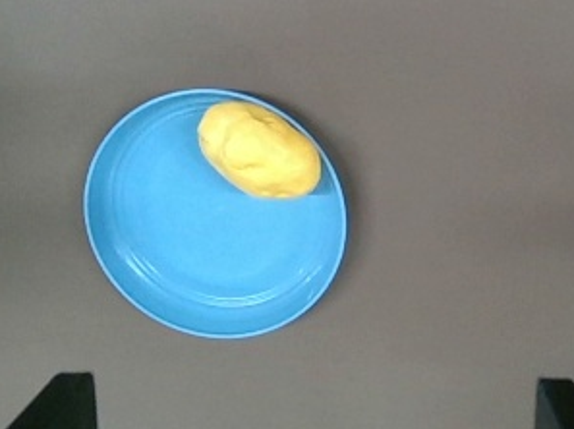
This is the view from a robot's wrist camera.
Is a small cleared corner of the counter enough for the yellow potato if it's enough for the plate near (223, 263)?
Yes.
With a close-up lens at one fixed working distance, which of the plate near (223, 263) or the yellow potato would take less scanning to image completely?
The yellow potato.
